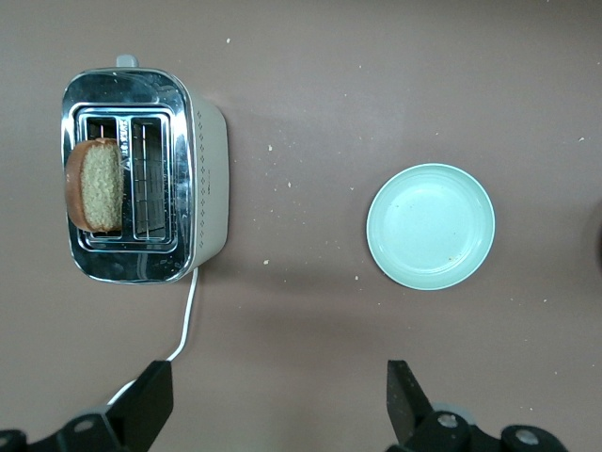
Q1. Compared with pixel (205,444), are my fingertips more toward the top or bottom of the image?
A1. top

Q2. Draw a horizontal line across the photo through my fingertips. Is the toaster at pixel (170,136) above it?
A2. yes

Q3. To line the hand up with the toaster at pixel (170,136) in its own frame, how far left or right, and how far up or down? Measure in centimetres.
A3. left 14, then up 15

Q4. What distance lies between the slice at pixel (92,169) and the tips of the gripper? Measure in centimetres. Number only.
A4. 34

